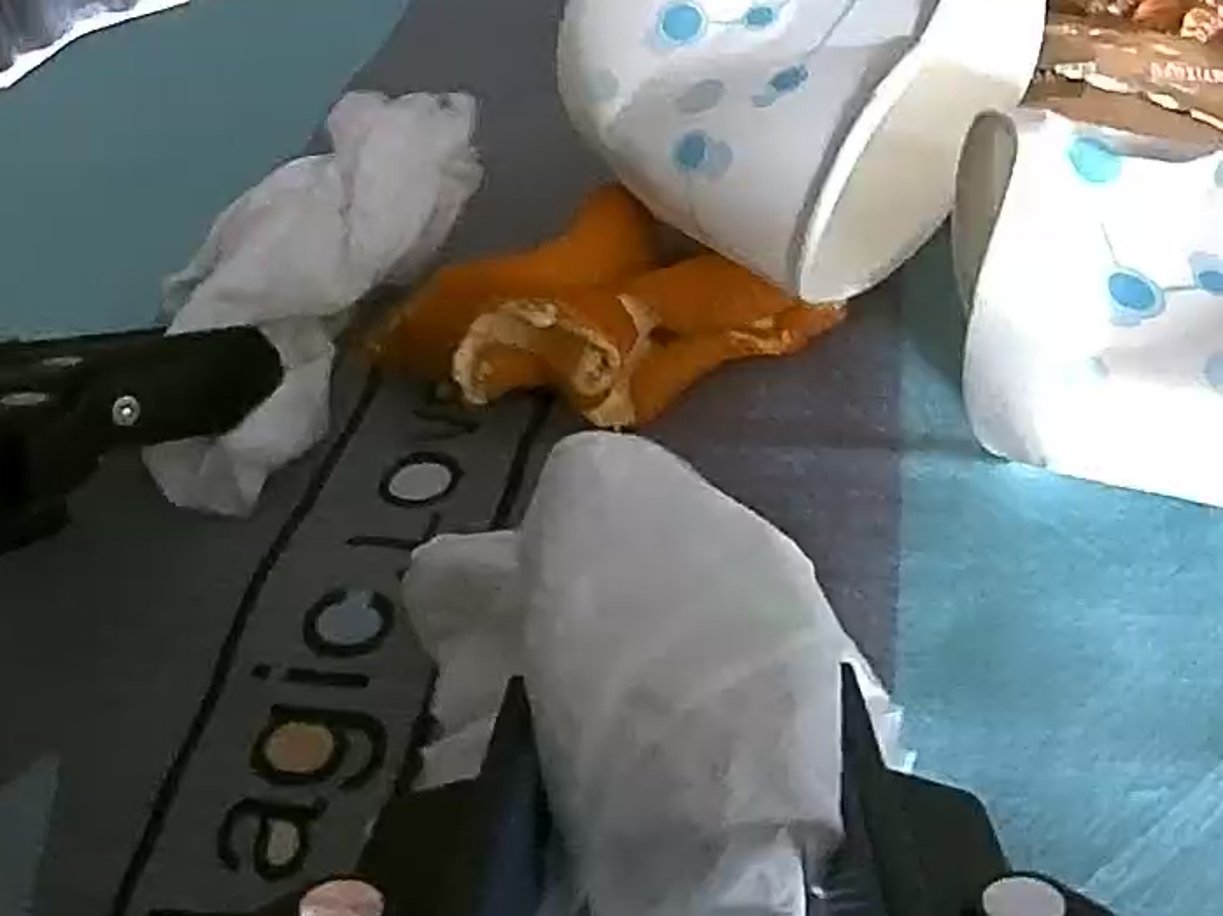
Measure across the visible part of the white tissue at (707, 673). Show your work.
Physical size ≈ 3.4 cm
Endpoints: (554, 811), (814, 577)
Size in pixels = √((814 − 554)² + (811 − 577)²) = 350 px
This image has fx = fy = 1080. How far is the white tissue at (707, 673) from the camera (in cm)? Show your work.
Depth = focal length × physical size / size in pixels = 1080 × 3.4 / 350 = 10.5 cm
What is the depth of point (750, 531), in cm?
11.0
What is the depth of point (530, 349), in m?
0.163
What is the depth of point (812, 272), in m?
0.165
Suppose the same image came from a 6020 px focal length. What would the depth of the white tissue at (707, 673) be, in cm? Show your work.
Depth = focal length × physical size / size in pixels = 6020 × 3.4 / 350 = 58.5 cm
